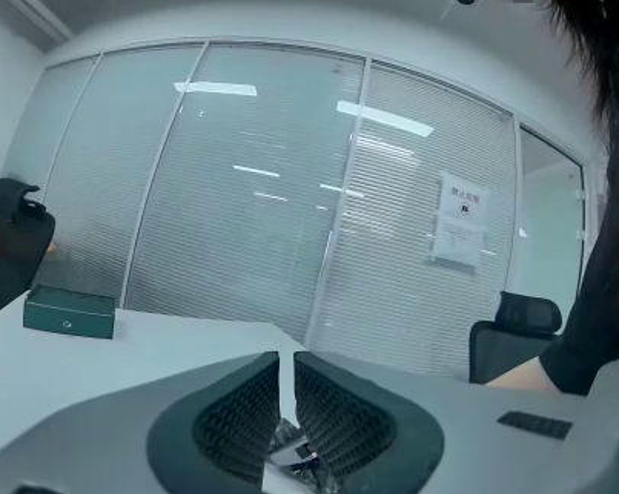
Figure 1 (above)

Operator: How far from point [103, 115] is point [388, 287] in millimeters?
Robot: 2143 millimetres.
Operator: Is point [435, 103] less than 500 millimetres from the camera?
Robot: No.
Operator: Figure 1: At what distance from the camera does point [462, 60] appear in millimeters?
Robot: 1237 millimetres.
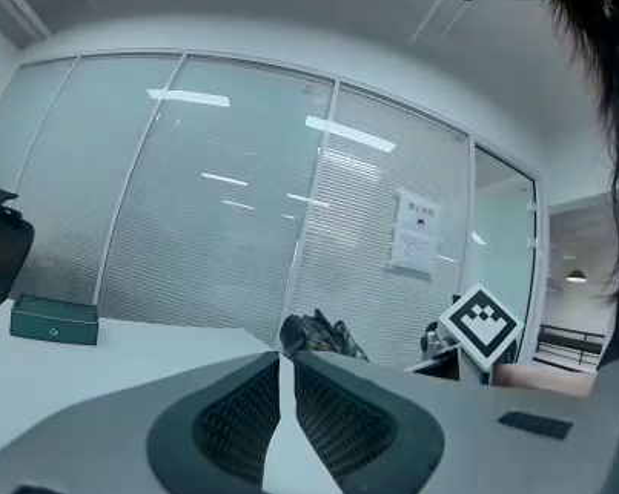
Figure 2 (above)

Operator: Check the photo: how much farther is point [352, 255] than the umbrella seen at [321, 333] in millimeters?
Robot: 1052 millimetres.
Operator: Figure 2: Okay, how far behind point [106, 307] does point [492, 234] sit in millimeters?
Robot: 515 millimetres.
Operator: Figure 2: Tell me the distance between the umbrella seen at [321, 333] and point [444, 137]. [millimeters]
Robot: 1804 millimetres.
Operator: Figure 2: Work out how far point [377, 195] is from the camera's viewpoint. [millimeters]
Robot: 1338 millimetres.
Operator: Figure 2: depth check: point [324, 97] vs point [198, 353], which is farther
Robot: Point [324, 97].
